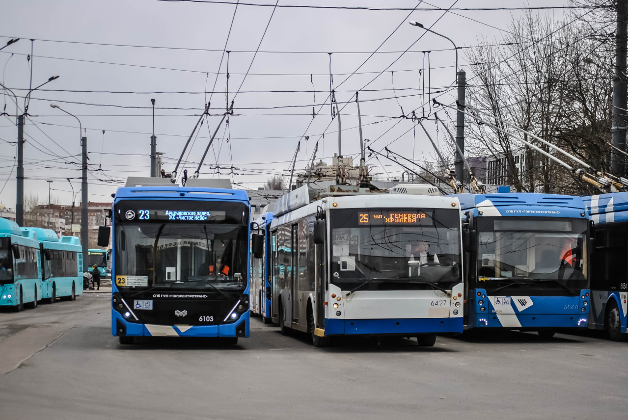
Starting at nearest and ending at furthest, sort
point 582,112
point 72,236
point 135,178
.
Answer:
point 135,178, point 582,112, point 72,236

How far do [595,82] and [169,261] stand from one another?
15828 millimetres

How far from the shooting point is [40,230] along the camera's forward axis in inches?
1425

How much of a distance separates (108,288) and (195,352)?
49.2 meters

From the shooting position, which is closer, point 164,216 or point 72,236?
point 164,216

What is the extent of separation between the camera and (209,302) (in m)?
14.4

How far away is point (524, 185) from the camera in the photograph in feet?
105

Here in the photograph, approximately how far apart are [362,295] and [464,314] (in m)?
3.39

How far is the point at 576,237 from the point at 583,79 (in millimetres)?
8544

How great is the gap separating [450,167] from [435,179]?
5.85 m

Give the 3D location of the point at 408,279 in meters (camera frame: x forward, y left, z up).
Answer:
(14.27, -1.58, -1.18)

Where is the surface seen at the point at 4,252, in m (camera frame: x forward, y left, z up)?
(28.11, 10.26, -1.41)

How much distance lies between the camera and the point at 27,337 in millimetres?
17331

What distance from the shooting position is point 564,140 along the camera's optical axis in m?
25.4

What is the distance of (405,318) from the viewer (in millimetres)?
14204

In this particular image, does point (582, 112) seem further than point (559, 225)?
Yes

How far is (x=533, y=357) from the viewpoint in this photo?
13.6 metres

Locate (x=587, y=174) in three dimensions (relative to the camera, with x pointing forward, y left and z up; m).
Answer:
(18.62, -6.00, 0.77)

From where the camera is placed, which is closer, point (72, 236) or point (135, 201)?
point (135, 201)

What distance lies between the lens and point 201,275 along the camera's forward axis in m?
14.6

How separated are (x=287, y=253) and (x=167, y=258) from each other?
13.1 ft

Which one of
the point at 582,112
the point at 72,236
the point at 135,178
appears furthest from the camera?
the point at 72,236

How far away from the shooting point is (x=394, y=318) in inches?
556
